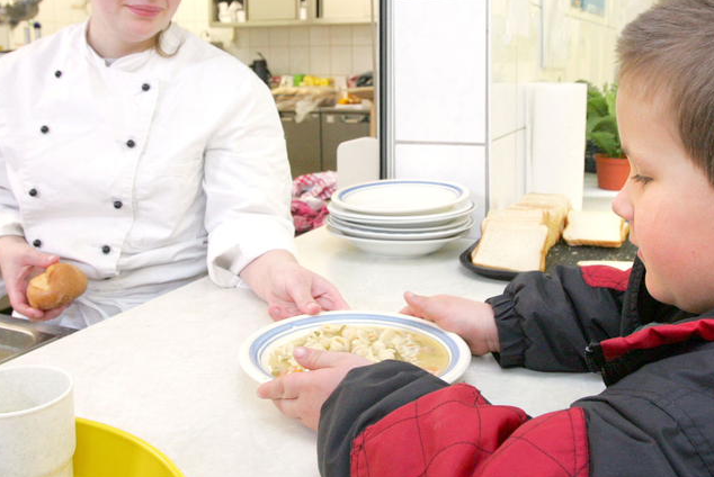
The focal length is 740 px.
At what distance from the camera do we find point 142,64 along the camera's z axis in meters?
1.44

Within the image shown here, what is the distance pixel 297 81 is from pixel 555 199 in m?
5.08

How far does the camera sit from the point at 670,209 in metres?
0.65

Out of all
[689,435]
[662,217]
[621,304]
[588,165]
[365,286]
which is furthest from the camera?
[588,165]

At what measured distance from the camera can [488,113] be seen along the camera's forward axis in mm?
1628

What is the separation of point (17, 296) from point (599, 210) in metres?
1.37

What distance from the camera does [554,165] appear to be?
1.91 metres

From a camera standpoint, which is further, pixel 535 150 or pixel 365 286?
pixel 535 150

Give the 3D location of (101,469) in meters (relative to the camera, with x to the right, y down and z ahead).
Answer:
(-0.23, 0.20, 0.67)

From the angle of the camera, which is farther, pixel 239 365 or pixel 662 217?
pixel 239 365

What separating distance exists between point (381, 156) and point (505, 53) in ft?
1.24

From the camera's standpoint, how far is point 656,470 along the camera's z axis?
50 centimetres

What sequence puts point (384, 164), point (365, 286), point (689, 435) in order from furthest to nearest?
point (384, 164)
point (365, 286)
point (689, 435)

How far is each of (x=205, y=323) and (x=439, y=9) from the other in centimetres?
91

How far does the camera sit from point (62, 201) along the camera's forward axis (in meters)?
1.43

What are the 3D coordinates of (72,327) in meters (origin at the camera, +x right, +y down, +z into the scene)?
(-0.56, 0.17, 1.46)

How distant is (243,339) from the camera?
1.06 m

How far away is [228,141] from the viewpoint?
1.45m

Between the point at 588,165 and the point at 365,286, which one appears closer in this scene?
the point at 365,286

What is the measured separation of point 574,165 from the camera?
1.89 m

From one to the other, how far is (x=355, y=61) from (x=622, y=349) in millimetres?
6150

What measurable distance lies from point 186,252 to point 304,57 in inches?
217

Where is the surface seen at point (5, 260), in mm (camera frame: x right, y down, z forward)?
(-660, 39, 1383)
